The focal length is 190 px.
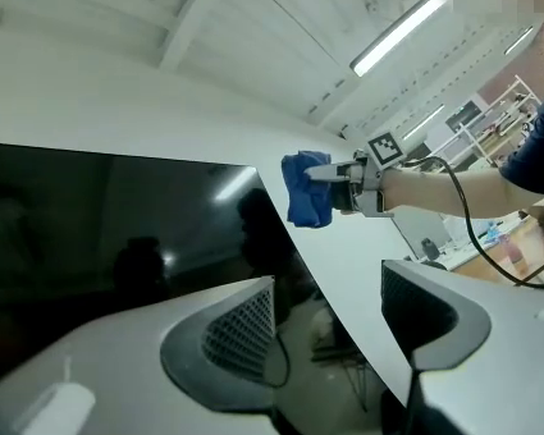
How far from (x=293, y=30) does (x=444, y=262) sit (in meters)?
2.26

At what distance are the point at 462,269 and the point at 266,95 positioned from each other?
2.23m

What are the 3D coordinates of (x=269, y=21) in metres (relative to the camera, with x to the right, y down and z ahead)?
(-0.114, -1.314, 0.931)

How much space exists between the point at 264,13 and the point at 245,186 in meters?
1.35

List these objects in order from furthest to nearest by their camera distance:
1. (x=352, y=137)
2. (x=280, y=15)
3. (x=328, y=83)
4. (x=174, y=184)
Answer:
(x=352, y=137)
(x=328, y=83)
(x=280, y=15)
(x=174, y=184)

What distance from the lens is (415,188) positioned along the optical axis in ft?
0.90

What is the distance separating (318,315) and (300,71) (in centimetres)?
188.1

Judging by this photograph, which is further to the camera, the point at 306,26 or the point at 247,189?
the point at 306,26

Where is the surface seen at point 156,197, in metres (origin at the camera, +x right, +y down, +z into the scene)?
(-0.152, -0.021, 0.252)

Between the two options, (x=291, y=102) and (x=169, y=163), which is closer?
(x=169, y=163)

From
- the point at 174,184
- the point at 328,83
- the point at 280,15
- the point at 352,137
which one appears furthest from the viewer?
the point at 352,137

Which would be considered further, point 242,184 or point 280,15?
point 280,15

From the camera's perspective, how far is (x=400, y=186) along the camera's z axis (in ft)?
0.93

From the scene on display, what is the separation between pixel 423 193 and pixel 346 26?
1.78m

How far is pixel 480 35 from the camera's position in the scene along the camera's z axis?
1.01m

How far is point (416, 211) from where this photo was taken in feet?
5.67

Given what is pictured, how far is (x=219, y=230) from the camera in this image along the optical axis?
0.963ft

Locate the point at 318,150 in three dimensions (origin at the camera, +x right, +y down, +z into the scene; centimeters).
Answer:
(44.0, -66.2, 179.2)

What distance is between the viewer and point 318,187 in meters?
0.33

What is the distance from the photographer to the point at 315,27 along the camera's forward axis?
3.399 feet

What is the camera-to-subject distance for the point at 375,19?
0.99 metres

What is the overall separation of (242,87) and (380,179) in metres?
1.61

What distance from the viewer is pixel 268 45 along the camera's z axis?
1.12m
